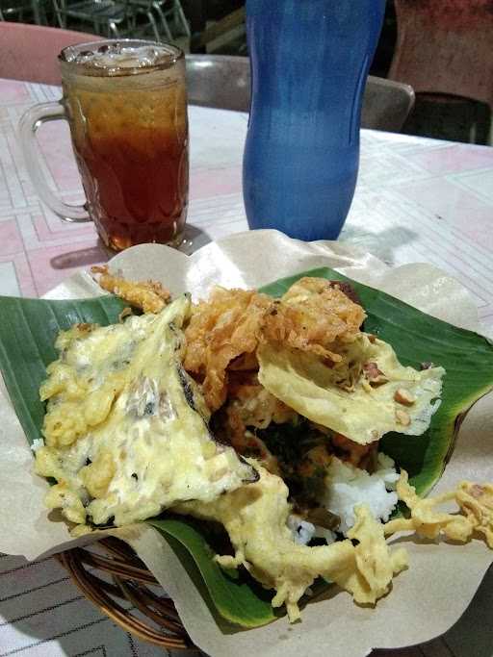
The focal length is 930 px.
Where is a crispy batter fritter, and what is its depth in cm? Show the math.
Location: (266, 321)
Edges: (187, 352), (360, 306)
Size in the image = √((360 - 187)² + (352 - 306)²) = 179 px
Actual size ≈ 8.9 cm
Depth = focal length · actual size / size in the image = 930 · 8.9 / 179 = 46.2 cm
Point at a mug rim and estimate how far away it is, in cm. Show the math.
Location: (117, 70)
Edges: (58, 60), (184, 55)
Size in the image = √((184 - 58)² + (60 - 55)²) = 126 px
Actual size ≈ 7.7 cm
Depth = focal length · actual size / size in the image = 930 · 7.7 / 126 = 56.8 cm
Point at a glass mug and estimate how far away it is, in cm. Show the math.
Location: (121, 139)
Edges: (110, 39), (133, 243)
Size in the image = √((133 - 110)² + (243 - 39)²) = 205 px
Actual size ≈ 12.9 cm
Depth = focal length · actual size / size in the image = 930 · 12.9 / 205 = 58.5 cm
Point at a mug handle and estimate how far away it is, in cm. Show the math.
Location: (34, 159)
Edges: (32, 107), (64, 220)
Size in the image = √((64 - 32)² + (220 - 107)²) = 117 px
Actual size ≈ 7.8 cm
Depth = focal length · actual size / size in the image = 930 · 7.8 / 117 = 62.0 cm
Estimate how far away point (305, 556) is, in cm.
42.2
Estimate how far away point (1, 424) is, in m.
0.484
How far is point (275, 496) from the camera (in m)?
0.430
